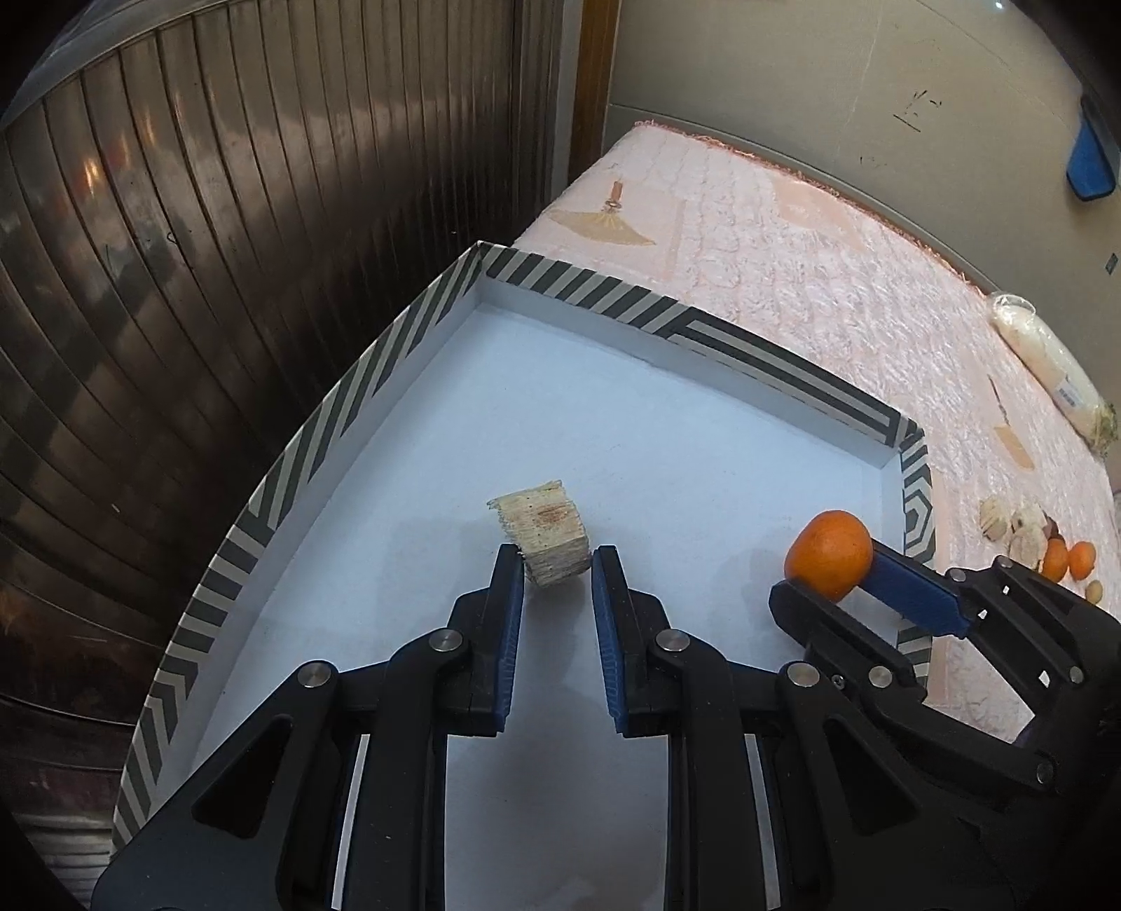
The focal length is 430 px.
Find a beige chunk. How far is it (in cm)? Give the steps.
Pixel: (539, 520)
Endpoints: (523, 490), (572, 575)
Apparent size = sqrt((572 - 523)**2 + (575 - 490)**2) = 98 px
Actual size ~ 2.8 cm
Distance = focal length * actual size / apparent size = 430 * 2.8 / 98 = 12.3 cm
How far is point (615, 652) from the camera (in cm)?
7.8
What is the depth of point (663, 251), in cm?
24.8
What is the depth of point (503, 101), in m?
0.365
